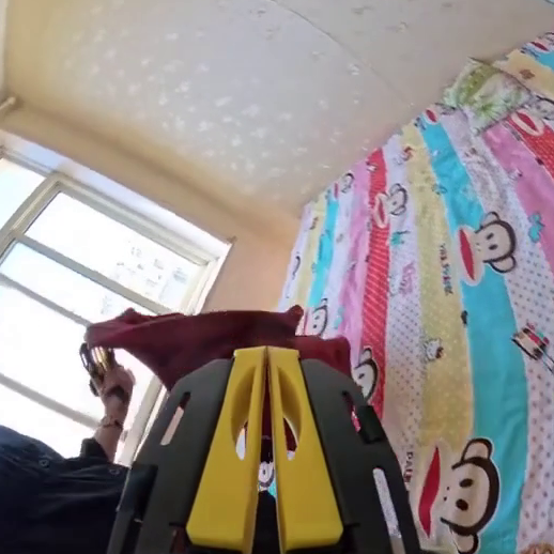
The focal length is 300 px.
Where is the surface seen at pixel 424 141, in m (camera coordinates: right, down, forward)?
(0.577, -0.569, 1.099)

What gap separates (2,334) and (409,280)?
6.134ft

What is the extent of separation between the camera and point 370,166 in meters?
1.39

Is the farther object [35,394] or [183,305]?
[183,305]

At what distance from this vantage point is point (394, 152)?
126.6cm

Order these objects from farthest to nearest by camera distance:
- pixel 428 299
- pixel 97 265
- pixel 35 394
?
pixel 97 265
pixel 35 394
pixel 428 299

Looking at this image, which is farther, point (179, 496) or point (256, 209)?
point (256, 209)

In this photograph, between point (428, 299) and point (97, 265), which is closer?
point (428, 299)

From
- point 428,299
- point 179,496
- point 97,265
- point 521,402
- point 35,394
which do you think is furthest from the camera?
point 97,265

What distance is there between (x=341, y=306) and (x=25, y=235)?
183.6 cm

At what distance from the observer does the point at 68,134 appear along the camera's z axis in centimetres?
166.4

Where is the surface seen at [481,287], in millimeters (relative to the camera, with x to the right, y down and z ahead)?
(432, -4, 560)

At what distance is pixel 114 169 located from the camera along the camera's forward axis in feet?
5.59

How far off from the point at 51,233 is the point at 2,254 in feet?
1.09

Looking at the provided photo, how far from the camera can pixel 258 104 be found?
1.45 meters

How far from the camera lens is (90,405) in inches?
49.62

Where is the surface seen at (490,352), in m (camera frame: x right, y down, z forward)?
(0.397, 0.112, 0.463)

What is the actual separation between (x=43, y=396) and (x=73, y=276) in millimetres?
696

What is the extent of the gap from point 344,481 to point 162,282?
6.203 ft

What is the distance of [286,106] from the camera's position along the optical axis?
1426 mm

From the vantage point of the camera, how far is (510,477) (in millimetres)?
293

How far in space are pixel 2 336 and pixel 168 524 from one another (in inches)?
72.01

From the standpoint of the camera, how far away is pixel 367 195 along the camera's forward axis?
125.3cm
